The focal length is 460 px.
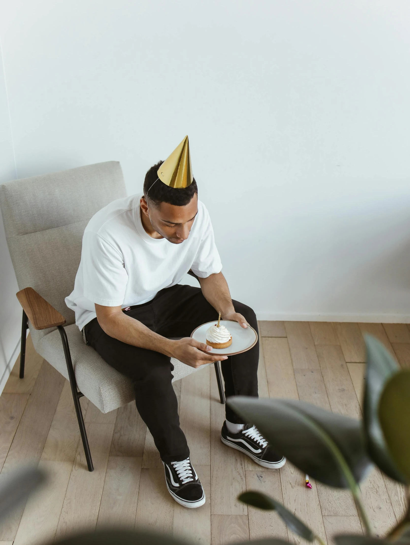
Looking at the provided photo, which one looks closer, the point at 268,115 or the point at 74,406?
the point at 74,406

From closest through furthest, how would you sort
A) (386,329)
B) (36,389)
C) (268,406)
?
1. (268,406)
2. (36,389)
3. (386,329)

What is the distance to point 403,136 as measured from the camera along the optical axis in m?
2.11

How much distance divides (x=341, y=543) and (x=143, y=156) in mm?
2020

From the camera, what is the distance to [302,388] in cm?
211

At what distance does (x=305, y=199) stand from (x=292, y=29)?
2.45 ft

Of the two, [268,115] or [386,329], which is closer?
[268,115]

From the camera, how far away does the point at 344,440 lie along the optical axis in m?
0.43

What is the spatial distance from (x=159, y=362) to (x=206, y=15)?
143 centimetres

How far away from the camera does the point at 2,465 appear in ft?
5.54

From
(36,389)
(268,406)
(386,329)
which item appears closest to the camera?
(268,406)

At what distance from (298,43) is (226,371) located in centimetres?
140

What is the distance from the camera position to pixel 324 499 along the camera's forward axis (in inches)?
62.9

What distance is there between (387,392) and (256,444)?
151cm

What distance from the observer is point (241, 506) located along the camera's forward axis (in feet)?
5.13

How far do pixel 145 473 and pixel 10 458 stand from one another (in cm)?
50

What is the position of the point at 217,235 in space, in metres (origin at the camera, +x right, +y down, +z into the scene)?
(0.07, -0.19, 2.38)

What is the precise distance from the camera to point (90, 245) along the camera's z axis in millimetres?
1585

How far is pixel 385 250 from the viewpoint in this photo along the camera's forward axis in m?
2.40

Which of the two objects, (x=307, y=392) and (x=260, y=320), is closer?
(x=307, y=392)

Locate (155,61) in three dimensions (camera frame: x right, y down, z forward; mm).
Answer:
(-214, -910, 2006)

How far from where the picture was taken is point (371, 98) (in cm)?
205

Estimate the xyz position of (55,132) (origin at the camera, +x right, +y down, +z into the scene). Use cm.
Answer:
(-68, -64, 212)
